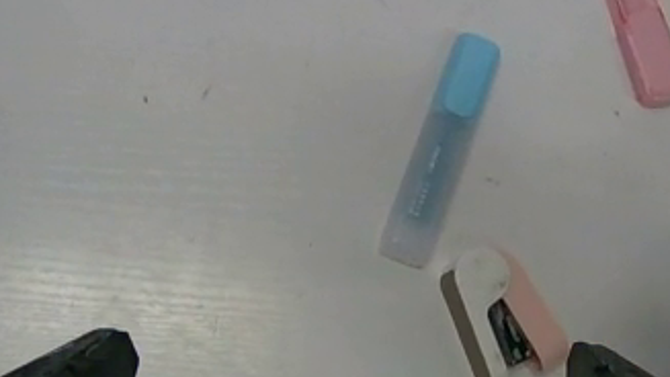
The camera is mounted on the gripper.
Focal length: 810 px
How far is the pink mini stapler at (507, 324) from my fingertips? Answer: ~0.223 m
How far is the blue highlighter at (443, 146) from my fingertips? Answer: ~0.244 m
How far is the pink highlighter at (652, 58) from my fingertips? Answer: ~0.318 m
